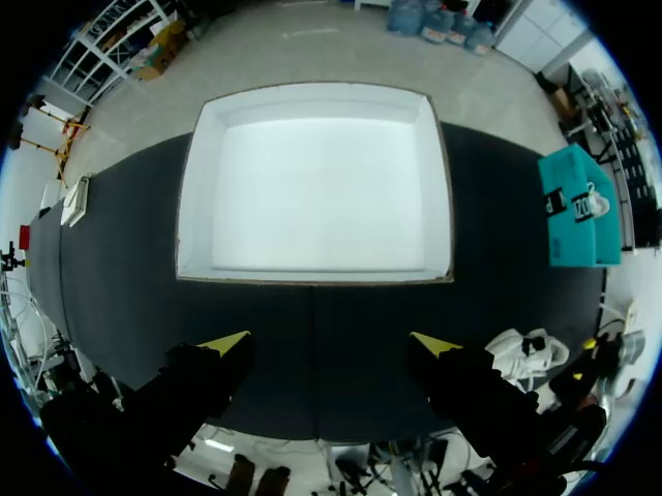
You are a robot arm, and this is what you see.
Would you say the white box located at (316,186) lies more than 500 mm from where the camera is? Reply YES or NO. NO
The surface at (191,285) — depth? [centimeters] 35.4 cm from the camera.
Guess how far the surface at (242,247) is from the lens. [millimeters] Looks like 351 mm.
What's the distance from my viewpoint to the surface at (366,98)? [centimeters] I'd estimate 29.2 cm.
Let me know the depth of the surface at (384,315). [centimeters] Its depth is about 35.0 cm.
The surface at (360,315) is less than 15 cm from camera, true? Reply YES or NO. NO
